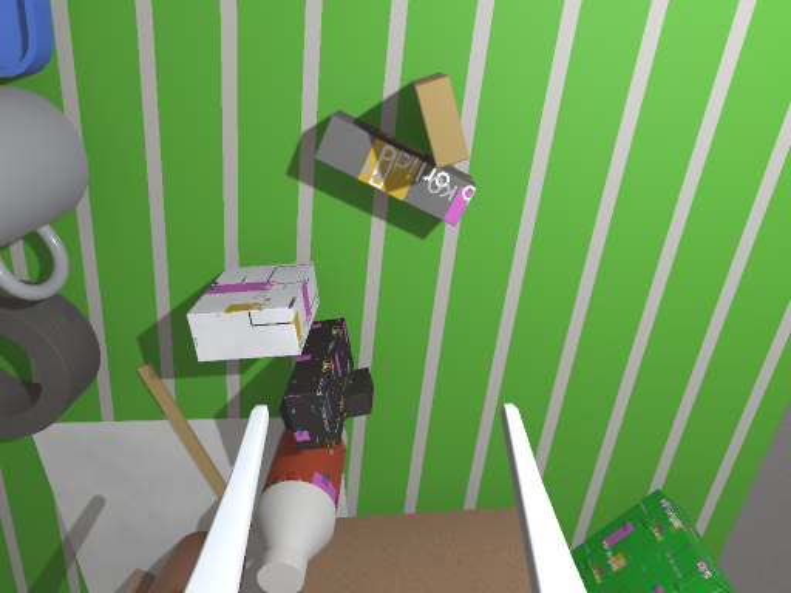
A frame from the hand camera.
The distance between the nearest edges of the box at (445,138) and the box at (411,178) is 6 mm.
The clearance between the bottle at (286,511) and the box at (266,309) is 100 mm.
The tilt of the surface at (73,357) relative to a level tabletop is 90°.
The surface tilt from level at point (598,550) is 90°.
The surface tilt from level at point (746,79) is 0°.
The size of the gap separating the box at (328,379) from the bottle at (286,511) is 43 mm.
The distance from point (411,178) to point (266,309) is 124 mm.
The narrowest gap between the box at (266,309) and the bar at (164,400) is 91 mm.
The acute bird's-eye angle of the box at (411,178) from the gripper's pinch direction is 25°.
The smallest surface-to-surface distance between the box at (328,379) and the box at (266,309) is 16 mm.
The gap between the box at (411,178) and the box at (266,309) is 80 mm.
